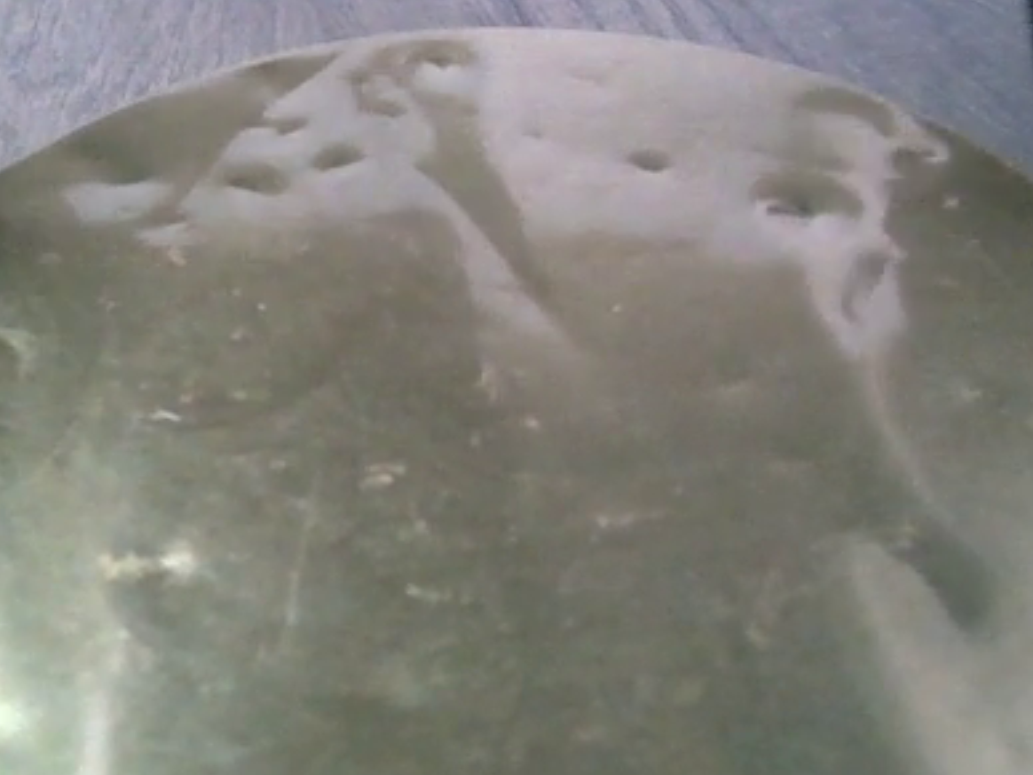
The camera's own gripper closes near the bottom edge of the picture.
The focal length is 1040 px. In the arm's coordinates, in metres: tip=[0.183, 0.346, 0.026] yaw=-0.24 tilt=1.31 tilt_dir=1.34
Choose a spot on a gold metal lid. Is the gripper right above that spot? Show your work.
Gold metal lid: at (456, 517)
Going straight down, the gripper lands at: (512, 745)
Gap right in the picture ~ -0.003 m
Gap up in the picture ~ -0.015 m (as if seen from straight overhead; perspective puts the point's pixel above the landing spot)
Picture right, in the arm's axes = (cos(yaw), sin(yaw)) = (cos(-0.24), sin(-0.24)) = (0.971, -0.238)
Picture up, in the arm's axes = (-sin(yaw), cos(yaw)) = (0.238, 0.971)
Move = gap right * picture right + gap up * picture up = -0.003 * (0.971, -0.238) + (-0.015) * (0.238, 0.971) = (-0.006, -0.014) m
New position = tip + move = (0.183, 0.346) + (-0.006, -0.014) = (0.177, 0.332) m
Length of the move = sqrt((-0.006)**2 + (-0.014)**2) = 0.015 m
Lined up (within 0.02 m)? 0.015 < 0.02, so yes
